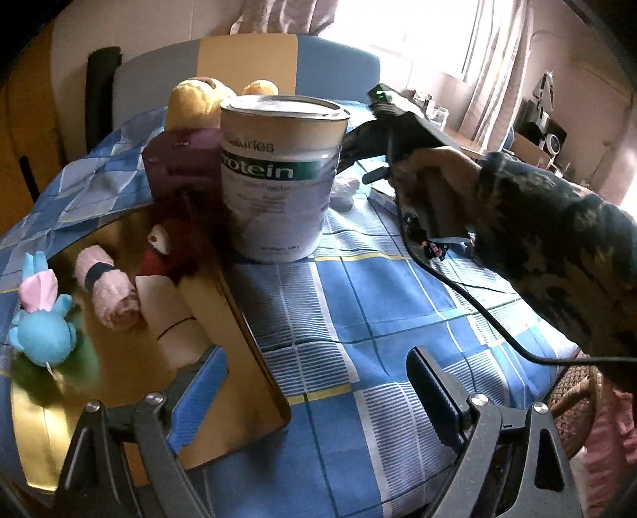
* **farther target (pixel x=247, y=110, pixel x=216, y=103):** Pixel x=216, y=103
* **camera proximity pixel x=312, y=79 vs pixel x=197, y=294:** Pixel x=197, y=294
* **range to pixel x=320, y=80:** 28.5 in
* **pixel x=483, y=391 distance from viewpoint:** 7.6 in
